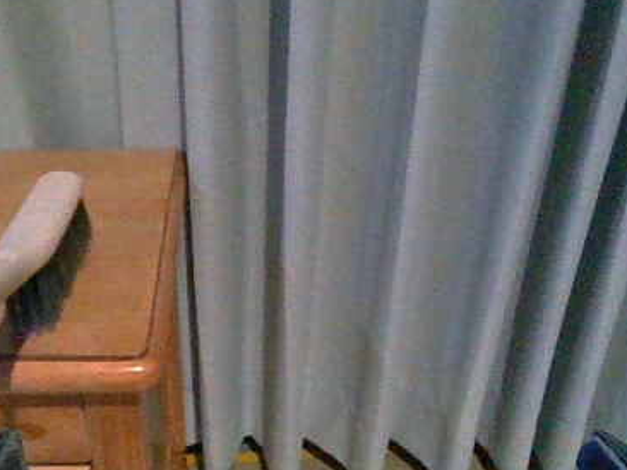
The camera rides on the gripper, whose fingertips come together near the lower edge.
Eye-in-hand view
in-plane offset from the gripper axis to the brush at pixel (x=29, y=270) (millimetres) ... left 138; down 121
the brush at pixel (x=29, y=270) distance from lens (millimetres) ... 416
